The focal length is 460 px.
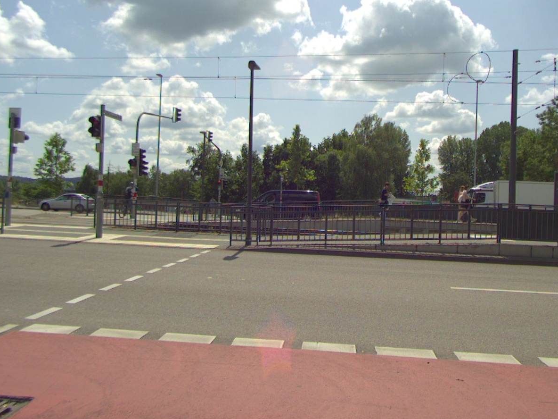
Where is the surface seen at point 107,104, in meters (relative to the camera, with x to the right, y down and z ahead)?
(-4.83, -2.86, 13.25)

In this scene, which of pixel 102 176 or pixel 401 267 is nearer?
pixel 401 267

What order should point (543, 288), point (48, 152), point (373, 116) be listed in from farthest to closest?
point (373, 116) → point (48, 152) → point (543, 288)

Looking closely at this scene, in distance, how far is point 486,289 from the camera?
7238 mm

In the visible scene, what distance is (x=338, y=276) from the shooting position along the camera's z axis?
8.19m

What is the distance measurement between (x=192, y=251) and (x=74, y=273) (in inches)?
126

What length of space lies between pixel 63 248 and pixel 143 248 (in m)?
1.69

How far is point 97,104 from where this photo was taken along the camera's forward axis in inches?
507

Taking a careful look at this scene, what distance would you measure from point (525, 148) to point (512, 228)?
53.8m

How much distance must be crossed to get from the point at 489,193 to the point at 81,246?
99.2 feet

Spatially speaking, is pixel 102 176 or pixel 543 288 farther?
pixel 102 176

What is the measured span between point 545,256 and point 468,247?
167cm

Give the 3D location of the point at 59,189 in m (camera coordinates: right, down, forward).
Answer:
(-21.07, -1.85, 45.67)

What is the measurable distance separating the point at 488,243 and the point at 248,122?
6714 millimetres

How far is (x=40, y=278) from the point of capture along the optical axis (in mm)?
7324

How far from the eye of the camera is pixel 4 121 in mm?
15206

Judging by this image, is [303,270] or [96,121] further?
[96,121]

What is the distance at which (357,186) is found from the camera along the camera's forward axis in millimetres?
68781

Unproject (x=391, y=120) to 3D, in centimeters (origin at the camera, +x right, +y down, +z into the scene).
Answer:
(1662, -1269, 6750)

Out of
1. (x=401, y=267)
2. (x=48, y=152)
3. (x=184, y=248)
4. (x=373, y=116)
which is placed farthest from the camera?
(x=373, y=116)

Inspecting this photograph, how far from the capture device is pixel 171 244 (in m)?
11.7

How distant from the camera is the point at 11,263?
8363 mm

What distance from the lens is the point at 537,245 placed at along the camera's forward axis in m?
11.0
